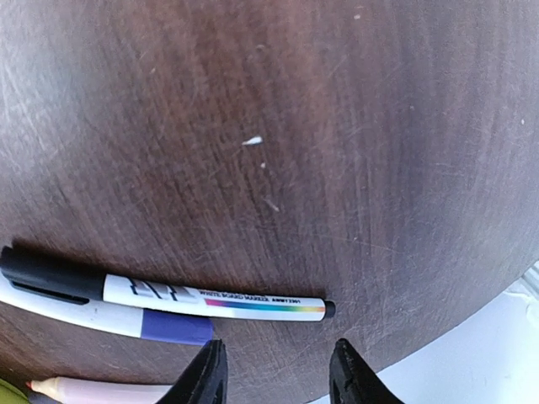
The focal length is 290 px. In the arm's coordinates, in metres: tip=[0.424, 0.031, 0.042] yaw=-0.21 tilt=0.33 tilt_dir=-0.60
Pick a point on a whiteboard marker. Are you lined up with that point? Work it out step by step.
Whiteboard marker: pixel (215, 300)
Where the gripper would land: (261, 309)
Error right in the picture ≈ -0.017 m
Error up in the picture ≈ 0.010 m
Picture right, in the arm's axes = (cos(yaw), sin(yaw)) = (cos(-0.21), sin(-0.21)) = (0.978, -0.208)
Picture up, in the arm's axes = (-sin(yaw), cos(yaw)) = (0.208, 0.978)
Move = error right * picture right + error up * picture up = -0.017 * (0.978, -0.208) + 0.010 * (0.208, 0.978) = (-0.015, 0.013) m
New position = tip + move = (0.424, 0.031) + (-0.015, 0.013) = (0.409, 0.044) m
Distance to move = sqrt((-0.015)^2 + 0.013^2) = 0.01985 m
Lined up (within 0.02 m)? 0.01985 < 0.02, so yes
